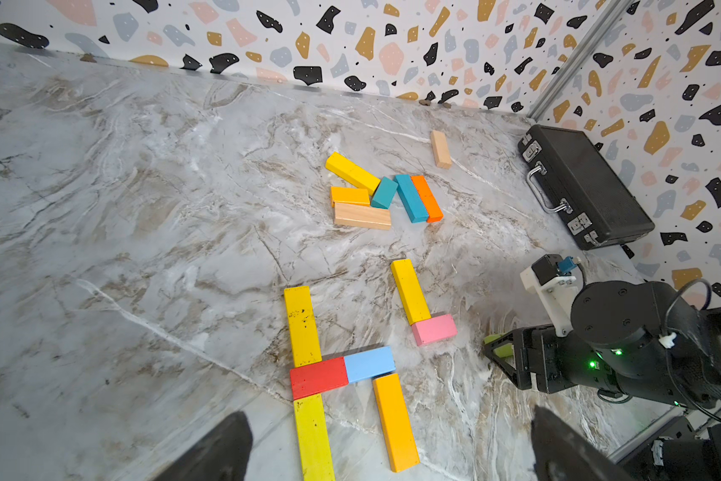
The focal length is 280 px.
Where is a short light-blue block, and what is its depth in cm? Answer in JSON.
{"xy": [367, 364], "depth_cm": 33.6}
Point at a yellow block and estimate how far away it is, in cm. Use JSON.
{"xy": [401, 447], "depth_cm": 30.8}
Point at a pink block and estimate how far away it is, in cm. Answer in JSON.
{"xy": [435, 329], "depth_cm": 38.7}
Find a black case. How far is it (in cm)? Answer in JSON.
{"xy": [603, 217], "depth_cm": 57.1}
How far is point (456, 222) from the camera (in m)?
0.52
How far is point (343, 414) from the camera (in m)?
0.32
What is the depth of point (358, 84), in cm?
61.8
